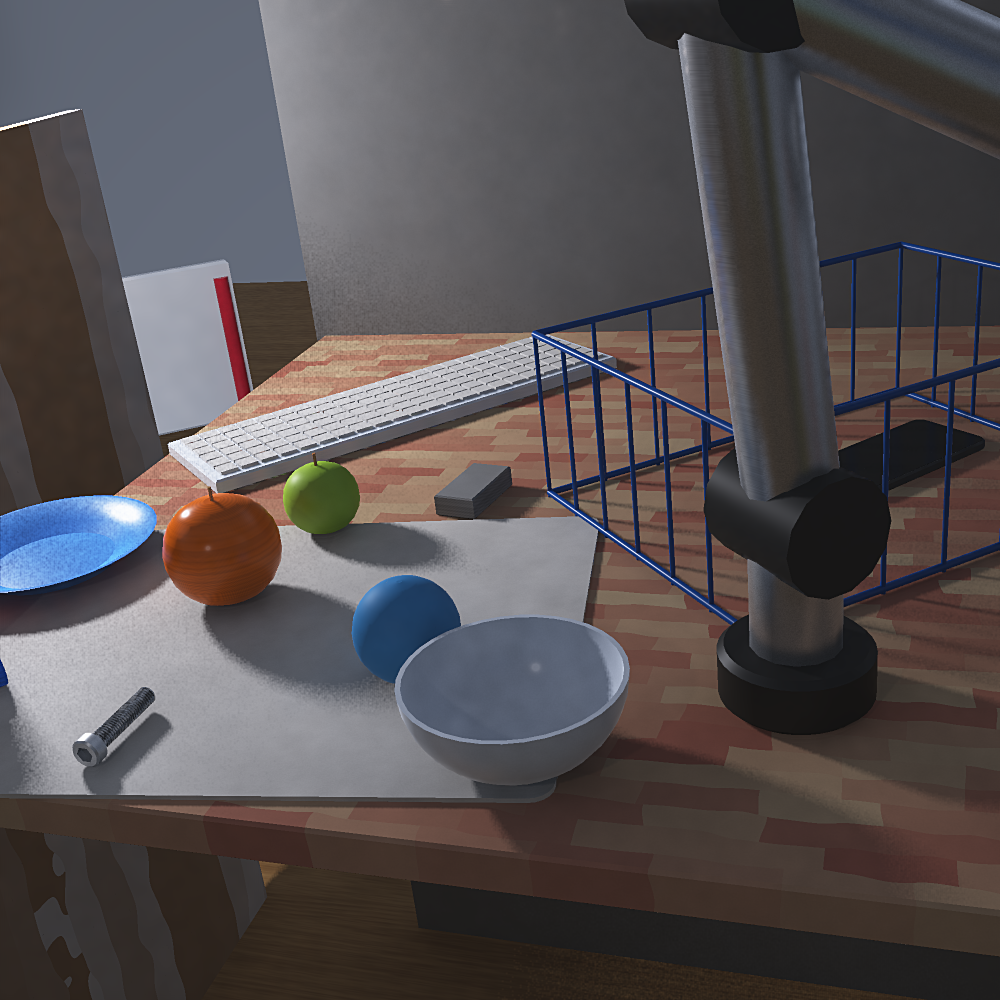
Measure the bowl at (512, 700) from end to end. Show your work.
Real span ≈ 12.2 cm
Opposite edges: (396, 700), (625, 700)
Span in the image = 625 - 396 = 229 px
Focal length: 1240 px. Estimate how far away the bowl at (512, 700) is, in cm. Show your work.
Distance from the camera = focal length × real span / span in the image = 1240 × 12.2 / 229 = 66.1 cm
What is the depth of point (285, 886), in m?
2.01
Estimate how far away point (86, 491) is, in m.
1.51
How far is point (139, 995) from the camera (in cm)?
165.3
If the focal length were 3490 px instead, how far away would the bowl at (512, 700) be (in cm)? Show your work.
Distance from the camera = focal length × real span / span in the image = 3490 × 12.2 / 229 = 185.9 cm
